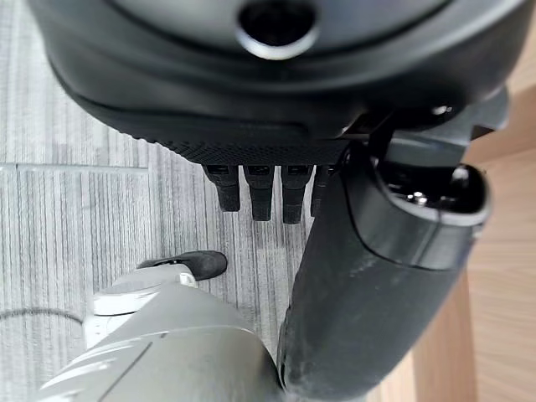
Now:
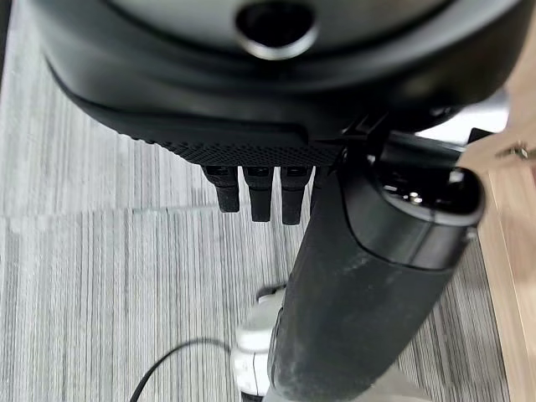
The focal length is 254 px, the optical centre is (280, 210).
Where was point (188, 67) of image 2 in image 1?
on the gripper
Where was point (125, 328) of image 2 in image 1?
out of view
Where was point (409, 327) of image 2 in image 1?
on the gripper
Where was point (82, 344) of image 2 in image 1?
out of view
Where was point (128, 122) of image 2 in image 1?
on the gripper
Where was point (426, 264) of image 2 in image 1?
on the gripper
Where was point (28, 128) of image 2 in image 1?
out of view
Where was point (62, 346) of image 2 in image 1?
out of view
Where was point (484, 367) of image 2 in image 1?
hidden
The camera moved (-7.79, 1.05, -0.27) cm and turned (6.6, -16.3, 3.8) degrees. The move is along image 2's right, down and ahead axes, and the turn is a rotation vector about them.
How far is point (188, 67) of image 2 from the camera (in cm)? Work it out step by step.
Same point in image 1: it moves with the camera, so can't triangulate
Depth by eye ≈ 4.5 cm
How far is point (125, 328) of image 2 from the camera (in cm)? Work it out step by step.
Same point in image 1: out of view, so can't triangulate
Depth by eye ≈ 55.6 cm
